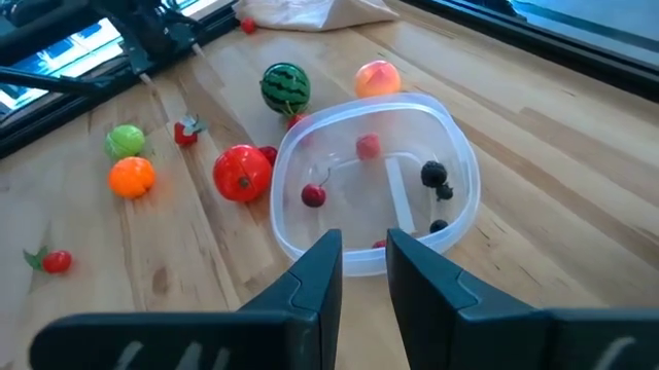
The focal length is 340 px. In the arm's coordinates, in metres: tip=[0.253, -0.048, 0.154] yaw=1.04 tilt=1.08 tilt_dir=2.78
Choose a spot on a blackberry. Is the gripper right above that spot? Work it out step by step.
Blackberry: at (445, 190)
Going straight down, the gripper lands at: (423, 360)
Gap right in the picture ≈ 0.042 m
Gap up in the picture ≈ 0.135 m
Picture right, in the arm's axes = (cos(yaw), sin(yaw)) = (cos(1.04), sin(1.04)) = (0.506, 0.862)
Picture up, in the arm's axes = (-sin(yaw), cos(yaw)) = (-0.862, 0.506)
Move = gap right × picture right + gap up × picture up = 0.042 × (0.506, 0.862) + 0.135 × (-0.862, 0.506) = (-0.095, 0.105) m
New position = tip + move = (0.253, -0.048) + (-0.095, 0.105) = (0.158, 0.057) m
Distance to move = √((-0.095)² + 0.105²) = 0.142 m
Lined up (within 0.02 m)? 0.142 ≥ 0.02, so no
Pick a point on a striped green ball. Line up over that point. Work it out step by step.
Striped green ball: at (284, 82)
Going straight down, the gripper lands at: (423, 360)
Gap right in the picture ≈ -0.110 m
Gap up in the picture ≈ 0.292 m
Picture right, in the arm's axes = (cos(yaw), sin(yaw)) = (cos(1.04), sin(1.04)) = (0.506, 0.862)
Picture up, in the arm's axes = (-sin(yaw), cos(yaw)) = (-0.862, 0.506)
Move = gap right × picture right + gap up × picture up = -0.110 × (0.506, 0.862) + 0.292 × (-0.862, 0.506) = (-0.307, 0.053) m
New position = tip + move = (0.253, -0.048) + (-0.307, 0.053) = (-0.054, 0.005) m
Distance to move = √((-0.307)² + 0.053²) = 0.312 m
Lined up to begin with (within 0.02 m)? 0.312 ≥ 0.02, so no
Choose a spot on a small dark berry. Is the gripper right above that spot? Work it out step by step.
Small dark berry: at (434, 171)
Going straight down, the gripper lands at: (423, 360)
Gap right in the picture ≈ 0.035 m
Gap up in the picture ≈ 0.150 m
Picture right, in the arm's axes = (cos(yaw), sin(yaw)) = (cos(1.04), sin(1.04)) = (0.506, 0.862)
Picture up, in the arm's axes = (-sin(yaw), cos(yaw)) = (-0.862, 0.506)
Move = gap right × picture right + gap up × picture up = 0.035 × (0.506, 0.862) + 0.150 × (-0.862, 0.506) = (-0.112, 0.106) m
New position = tip + move = (0.253, -0.048) + (-0.112, 0.106) = (0.141, 0.058) m
Distance to move = √((-0.112)² + 0.106²) = 0.154 m
Lined up (within 0.02 m)? 0.154 ≥ 0.02, so no
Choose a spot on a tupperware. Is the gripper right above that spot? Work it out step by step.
Tupperware: at (381, 199)
Going straight down, the gripper lands at: (423, 360)
Gap right in the picture ≈ -0.018 m
Gap up in the picture ≈ 0.141 m
Picture right, in the arm's axes = (cos(yaw), sin(yaw)) = (cos(1.04), sin(1.04)) = (0.506, 0.862)
Picture up, in the arm's axes = (-sin(yaw), cos(yaw)) = (-0.862, 0.506)
Move = gap right × picture right + gap up × picture up = -0.018 × (0.506, 0.862) + 0.141 × (-0.862, 0.506) = (-0.131, 0.056) m
New position = tip + move = (0.253, -0.048) + (-0.131, 0.056) = (0.122, 0.008) m
Distance to move = √((-0.131)² + 0.056²) = 0.142 m
Lined up (within 0.02 m)? 0.142 ≥ 0.02, so no
